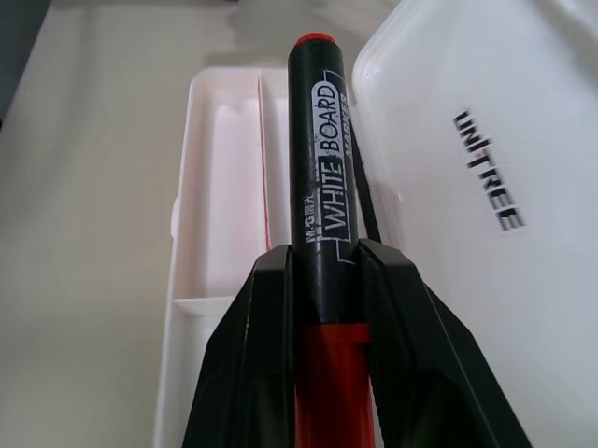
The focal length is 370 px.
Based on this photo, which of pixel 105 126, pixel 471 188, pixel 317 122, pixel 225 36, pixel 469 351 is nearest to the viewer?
pixel 469 351

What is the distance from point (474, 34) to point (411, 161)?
5.7 centimetres

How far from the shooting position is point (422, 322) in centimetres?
6.4

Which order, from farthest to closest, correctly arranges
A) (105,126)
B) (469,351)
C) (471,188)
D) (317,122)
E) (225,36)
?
1. (225,36)
2. (105,126)
3. (471,188)
4. (317,122)
5. (469,351)

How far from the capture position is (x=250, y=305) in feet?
0.227

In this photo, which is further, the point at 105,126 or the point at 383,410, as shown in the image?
the point at 105,126

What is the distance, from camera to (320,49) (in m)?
0.112

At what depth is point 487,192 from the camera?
13.3 cm

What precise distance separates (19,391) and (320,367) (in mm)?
131

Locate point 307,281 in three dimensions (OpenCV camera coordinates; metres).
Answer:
(0.003, 0.013, 0.086)

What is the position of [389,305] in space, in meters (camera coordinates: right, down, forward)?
(0.018, 0.015, 0.068)

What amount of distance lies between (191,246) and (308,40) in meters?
0.109

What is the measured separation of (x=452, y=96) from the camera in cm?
15.5

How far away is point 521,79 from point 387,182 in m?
0.068

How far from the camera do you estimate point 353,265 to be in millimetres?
87

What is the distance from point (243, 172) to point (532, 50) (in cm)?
13.7

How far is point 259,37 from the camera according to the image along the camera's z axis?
262 millimetres

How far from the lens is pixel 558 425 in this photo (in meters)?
0.100

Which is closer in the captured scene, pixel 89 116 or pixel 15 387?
pixel 15 387

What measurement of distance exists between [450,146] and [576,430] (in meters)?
0.103

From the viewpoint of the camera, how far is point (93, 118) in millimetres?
214

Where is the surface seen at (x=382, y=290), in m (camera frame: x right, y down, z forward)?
(0.017, 0.013, 0.072)

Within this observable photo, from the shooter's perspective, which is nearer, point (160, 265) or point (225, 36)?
point (160, 265)
